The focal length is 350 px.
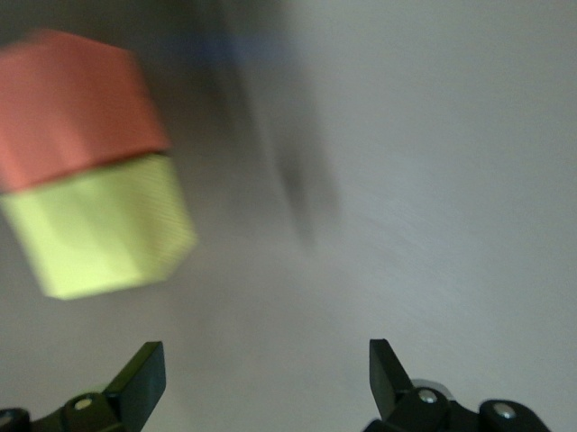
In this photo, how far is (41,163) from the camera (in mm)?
166

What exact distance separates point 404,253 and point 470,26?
0.459 ft

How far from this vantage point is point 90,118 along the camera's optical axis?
0.162 metres

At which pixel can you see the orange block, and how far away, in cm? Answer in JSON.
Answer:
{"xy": [77, 107], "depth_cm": 15.9}

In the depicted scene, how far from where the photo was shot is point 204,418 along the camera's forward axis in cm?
28.5

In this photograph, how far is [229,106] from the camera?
0.214m

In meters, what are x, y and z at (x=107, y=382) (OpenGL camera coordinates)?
(-0.148, -0.133, -0.279)

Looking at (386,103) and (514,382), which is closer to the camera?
(386,103)

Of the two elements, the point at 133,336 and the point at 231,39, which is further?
the point at 133,336

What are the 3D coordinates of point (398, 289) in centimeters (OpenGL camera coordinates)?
(7.5, -5.0, -24.3)

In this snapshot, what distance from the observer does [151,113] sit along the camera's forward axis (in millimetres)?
219

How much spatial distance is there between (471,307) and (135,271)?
22.0cm

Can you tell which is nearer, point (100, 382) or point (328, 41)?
point (328, 41)

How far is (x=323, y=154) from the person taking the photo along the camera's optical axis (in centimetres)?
21.8

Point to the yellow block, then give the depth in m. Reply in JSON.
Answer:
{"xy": [104, 226], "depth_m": 0.176}

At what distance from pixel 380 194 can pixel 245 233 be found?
0.093 metres

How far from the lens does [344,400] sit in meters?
0.272

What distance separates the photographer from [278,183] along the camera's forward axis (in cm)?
22.6

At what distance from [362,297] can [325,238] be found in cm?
5.2
